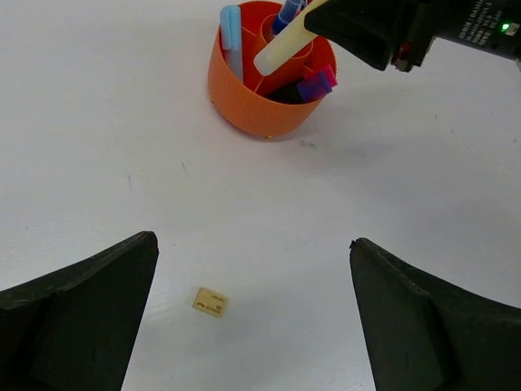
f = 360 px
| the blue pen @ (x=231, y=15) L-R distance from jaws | left 0.03 m |
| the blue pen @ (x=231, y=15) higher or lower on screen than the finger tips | higher |
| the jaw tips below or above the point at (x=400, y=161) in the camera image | below |
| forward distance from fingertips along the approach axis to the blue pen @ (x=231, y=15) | 0.32 m |
